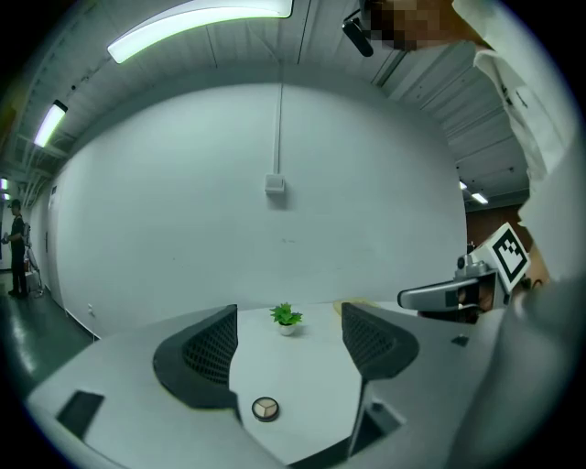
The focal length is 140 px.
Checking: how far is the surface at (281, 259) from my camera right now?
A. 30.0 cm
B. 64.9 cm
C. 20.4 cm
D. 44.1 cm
B
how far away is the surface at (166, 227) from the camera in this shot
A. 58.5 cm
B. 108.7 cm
A
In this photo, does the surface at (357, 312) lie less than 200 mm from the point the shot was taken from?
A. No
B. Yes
B
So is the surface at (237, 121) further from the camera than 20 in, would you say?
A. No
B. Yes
B
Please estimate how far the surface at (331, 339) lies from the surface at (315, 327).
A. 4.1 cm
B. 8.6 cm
B
